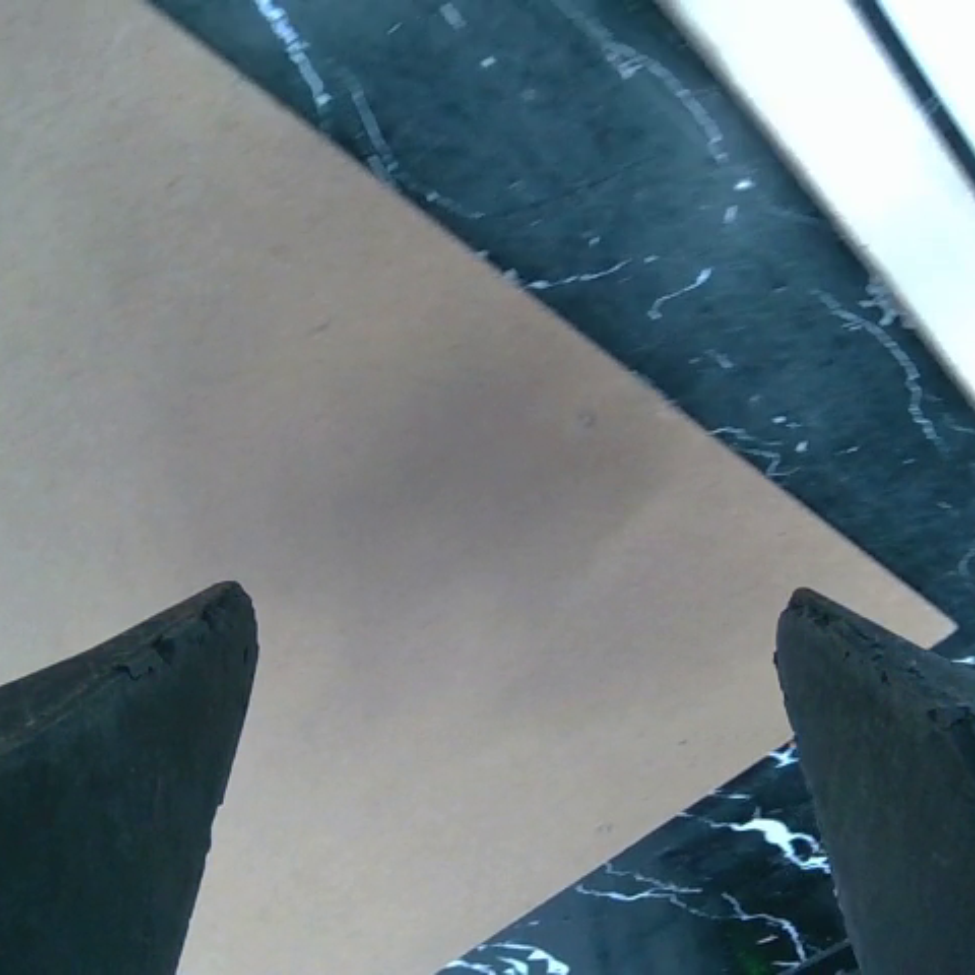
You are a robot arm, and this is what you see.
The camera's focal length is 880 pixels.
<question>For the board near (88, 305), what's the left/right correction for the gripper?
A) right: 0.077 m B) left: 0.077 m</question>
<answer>B</answer>
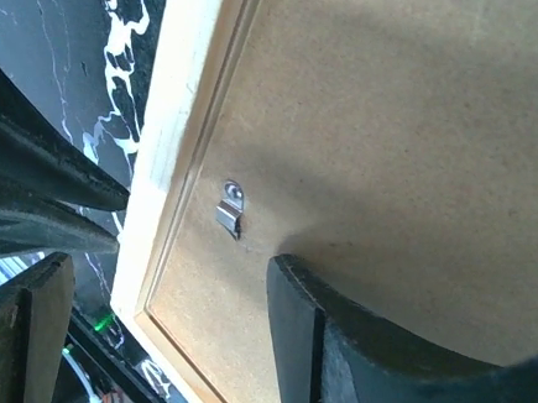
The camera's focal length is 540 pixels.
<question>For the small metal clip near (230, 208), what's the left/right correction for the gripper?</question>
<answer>right: 0.018 m</answer>
